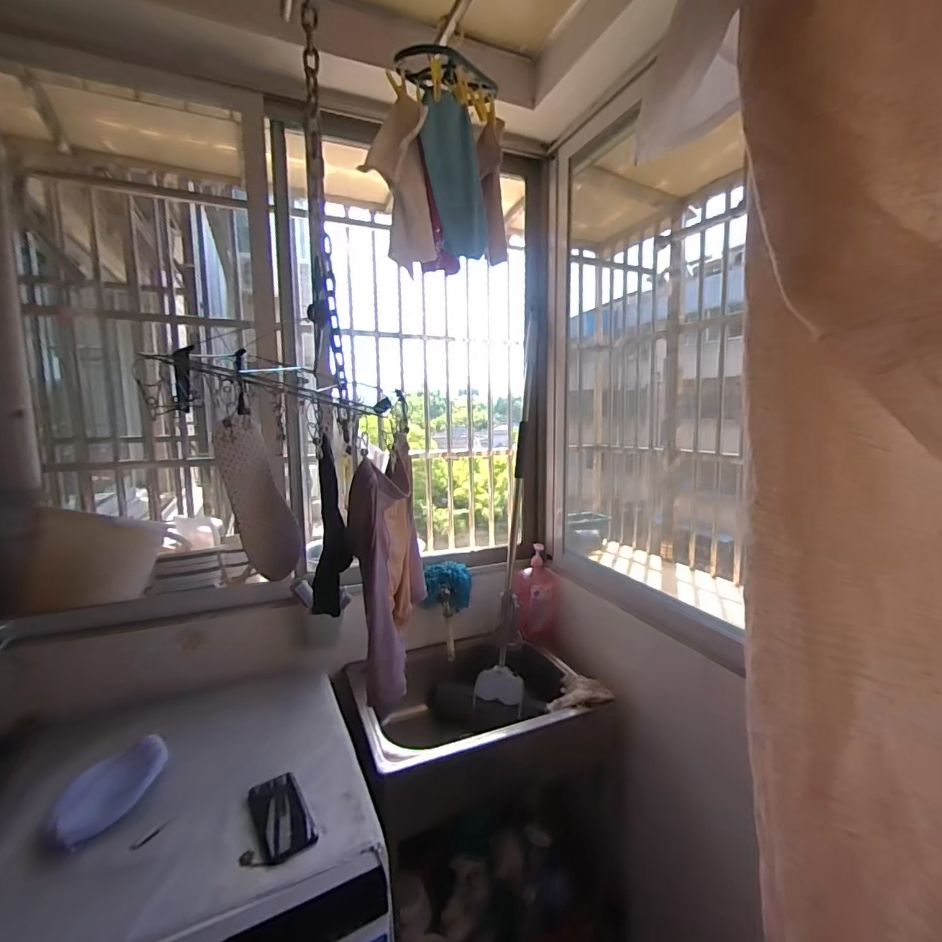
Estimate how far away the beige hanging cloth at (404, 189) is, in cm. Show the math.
Edge pixels: (397, 88), (410, 272)
Physical span ≈ 34.7 cm
Span in pixels = sqrt((410 - 397)^2 + (272 - 88)^2) = 184 px
Focal length ≈ 480 px
Depth = focal length * physical span / span in pixels = 480 * 34.7 / 184 = 90.5 cm
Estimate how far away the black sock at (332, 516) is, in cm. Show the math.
Edge pixels: (326, 434), (317, 614)
Physical span ≈ 24.4 cm
Span in pixels = sqrt((326 - 317)^2 + (614 - 434)^2) = 180 px
Depth = focal length * physical span / span in pixels = 480 * 24.4 / 180 = 65.1 cm
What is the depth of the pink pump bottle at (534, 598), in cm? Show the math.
Edge pixels: (534, 545), (541, 638)
Physical span ≈ 30.3 cm
Span in pixels = sqrt((541 - 534)^2 + (638 - 545)^2) = 93 px
Depth = focal length * physical span / span in pixels = 480 * 30.3 / 93 = 156.4 cm
